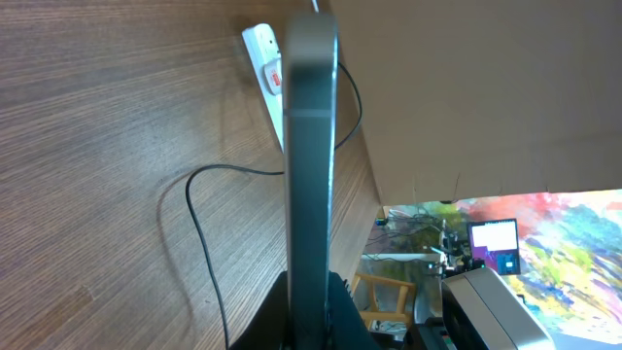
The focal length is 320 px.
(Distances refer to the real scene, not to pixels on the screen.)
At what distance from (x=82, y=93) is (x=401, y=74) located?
691mm

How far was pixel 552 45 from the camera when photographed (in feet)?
2.130

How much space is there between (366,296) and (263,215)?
1.726 m

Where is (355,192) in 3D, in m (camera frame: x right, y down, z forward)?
(0.112, 0.040, 0.809)

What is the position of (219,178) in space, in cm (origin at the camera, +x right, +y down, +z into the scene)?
(-11.7, 0.3, 39.8)

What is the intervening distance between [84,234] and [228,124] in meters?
0.217

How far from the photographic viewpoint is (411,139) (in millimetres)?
860

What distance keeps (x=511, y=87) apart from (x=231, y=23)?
2.059 feet

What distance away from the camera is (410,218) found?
2.454 meters

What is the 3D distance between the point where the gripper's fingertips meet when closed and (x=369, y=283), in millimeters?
2030

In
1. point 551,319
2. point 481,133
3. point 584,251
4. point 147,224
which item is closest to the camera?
point 147,224

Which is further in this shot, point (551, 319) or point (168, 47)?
point (551, 319)

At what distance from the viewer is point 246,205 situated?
1.445 feet

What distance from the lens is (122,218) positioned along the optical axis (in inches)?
11.36

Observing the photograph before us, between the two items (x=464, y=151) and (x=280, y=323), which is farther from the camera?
(x=464, y=151)

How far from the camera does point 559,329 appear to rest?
2.514m

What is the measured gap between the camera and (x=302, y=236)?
62mm

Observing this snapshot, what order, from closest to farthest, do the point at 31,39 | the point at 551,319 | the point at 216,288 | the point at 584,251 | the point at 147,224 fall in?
the point at 31,39 < the point at 147,224 < the point at 216,288 < the point at 584,251 < the point at 551,319

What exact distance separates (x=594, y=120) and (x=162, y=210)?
868 mm

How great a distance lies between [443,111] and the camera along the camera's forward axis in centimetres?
79.1

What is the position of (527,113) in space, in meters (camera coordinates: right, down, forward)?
(0.502, -0.147, 0.726)

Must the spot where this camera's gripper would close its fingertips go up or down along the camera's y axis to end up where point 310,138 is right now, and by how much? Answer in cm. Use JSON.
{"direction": "up", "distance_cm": 4.0}

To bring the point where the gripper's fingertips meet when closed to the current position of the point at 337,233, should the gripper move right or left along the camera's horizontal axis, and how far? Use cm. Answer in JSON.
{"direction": "right", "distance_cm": 5.9}

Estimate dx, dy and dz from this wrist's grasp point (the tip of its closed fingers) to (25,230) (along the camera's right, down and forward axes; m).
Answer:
(-0.207, 0.006, 0.131)

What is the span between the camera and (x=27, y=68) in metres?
0.237

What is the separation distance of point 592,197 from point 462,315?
2707mm

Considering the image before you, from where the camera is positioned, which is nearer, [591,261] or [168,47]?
[168,47]
